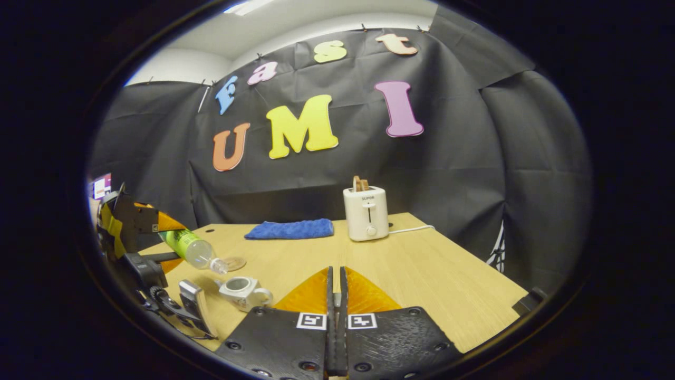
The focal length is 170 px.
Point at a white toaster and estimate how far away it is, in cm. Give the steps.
Position in the image: (364, 202)
Edges: (346, 215), (387, 211)
Apparent size = sqrt((387 - 346)^2 + (215 - 211)^2) = 41 px
True size ≈ 12.3 cm
Distance from the camera = focal length * true size / apparent size = 170 * 12.3 / 41 = 51.0 cm
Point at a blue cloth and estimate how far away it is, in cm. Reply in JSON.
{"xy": [308, 228], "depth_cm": 61.3}
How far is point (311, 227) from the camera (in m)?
0.631
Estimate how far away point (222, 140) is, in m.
0.827
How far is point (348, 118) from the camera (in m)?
0.668
